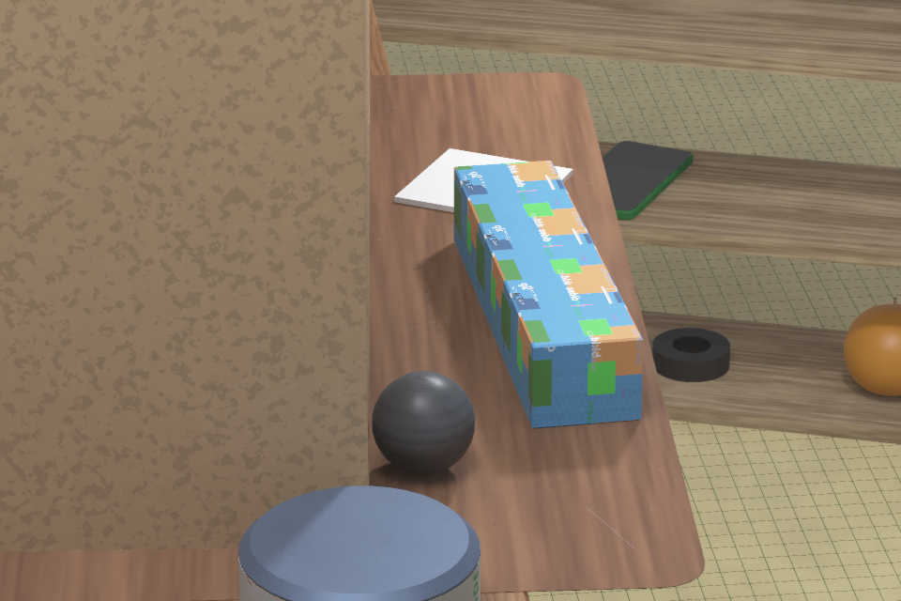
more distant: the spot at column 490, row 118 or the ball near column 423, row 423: The spot at column 490, row 118
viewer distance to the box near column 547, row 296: 4 feet
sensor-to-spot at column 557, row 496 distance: 4 feet
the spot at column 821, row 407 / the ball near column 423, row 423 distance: 5 feet
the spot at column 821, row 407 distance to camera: 9 feet
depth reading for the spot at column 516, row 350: 4 feet
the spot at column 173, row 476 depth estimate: 4 feet
